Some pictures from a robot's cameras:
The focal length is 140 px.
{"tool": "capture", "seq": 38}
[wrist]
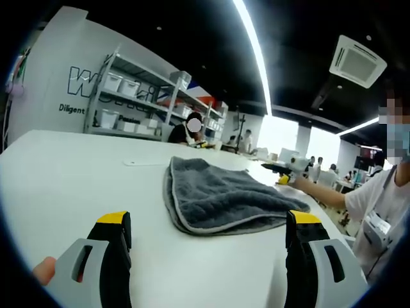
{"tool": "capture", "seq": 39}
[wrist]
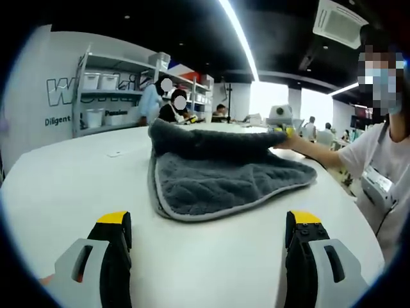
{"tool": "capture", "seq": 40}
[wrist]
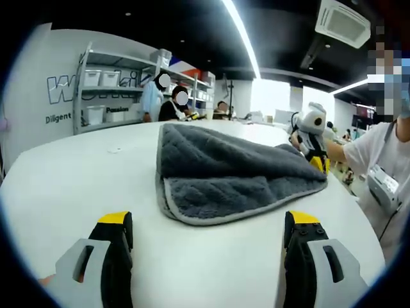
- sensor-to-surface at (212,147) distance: 0.17 metres
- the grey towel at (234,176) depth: 0.17 metres
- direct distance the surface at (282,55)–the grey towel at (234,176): 4.63 metres
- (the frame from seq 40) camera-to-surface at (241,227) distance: 0.12 metres
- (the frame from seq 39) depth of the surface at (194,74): 4.55 metres
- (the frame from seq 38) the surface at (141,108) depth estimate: 2.62 metres
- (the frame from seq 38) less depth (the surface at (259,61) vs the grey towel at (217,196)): the grey towel at (217,196)
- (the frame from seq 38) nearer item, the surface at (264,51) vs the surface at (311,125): the surface at (264,51)
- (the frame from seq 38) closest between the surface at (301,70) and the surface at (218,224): the surface at (218,224)
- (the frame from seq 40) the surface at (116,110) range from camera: 2.21 metres
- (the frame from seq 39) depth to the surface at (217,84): 5.70 metres
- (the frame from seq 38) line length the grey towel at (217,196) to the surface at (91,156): 0.38 metres
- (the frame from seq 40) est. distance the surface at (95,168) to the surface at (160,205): 0.19 metres
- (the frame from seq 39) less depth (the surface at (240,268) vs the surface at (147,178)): the surface at (240,268)
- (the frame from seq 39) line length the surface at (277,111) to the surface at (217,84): 6.18 metres
